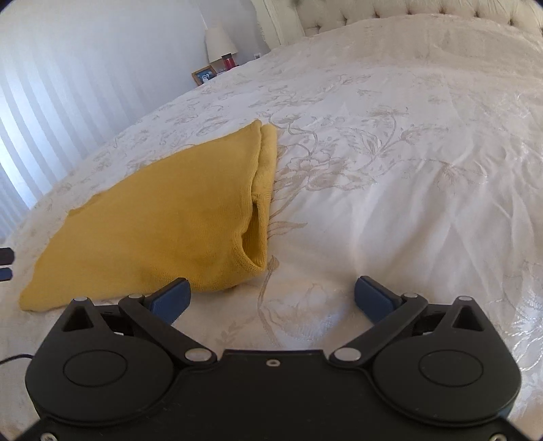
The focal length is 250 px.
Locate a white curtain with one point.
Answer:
(68, 84)

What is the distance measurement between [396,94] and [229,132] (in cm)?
25.4

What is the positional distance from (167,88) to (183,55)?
0.906 feet

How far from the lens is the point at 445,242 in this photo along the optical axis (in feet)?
0.39

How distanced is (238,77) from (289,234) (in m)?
0.85

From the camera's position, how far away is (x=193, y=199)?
0.24m

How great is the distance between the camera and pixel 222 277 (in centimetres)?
14.4

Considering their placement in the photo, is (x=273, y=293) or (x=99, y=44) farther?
(x=99, y=44)

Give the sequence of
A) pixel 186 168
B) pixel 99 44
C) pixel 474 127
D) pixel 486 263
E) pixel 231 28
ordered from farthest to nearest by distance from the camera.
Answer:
pixel 231 28 → pixel 99 44 → pixel 186 168 → pixel 474 127 → pixel 486 263

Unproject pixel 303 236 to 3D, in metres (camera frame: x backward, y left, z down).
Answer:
(-0.154, -0.018, 0.008)

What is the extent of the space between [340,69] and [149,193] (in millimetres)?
495

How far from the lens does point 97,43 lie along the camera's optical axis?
915 mm

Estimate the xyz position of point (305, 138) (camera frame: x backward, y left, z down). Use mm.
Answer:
(-264, -34, -92)

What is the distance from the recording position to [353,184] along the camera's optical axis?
7.10 inches

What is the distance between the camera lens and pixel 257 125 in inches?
11.64

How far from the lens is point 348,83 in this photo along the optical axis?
39.4 centimetres

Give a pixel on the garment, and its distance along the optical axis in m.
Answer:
(163,223), 0.229 m

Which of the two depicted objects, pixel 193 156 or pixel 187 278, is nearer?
pixel 187 278

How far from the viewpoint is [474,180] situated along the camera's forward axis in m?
0.14
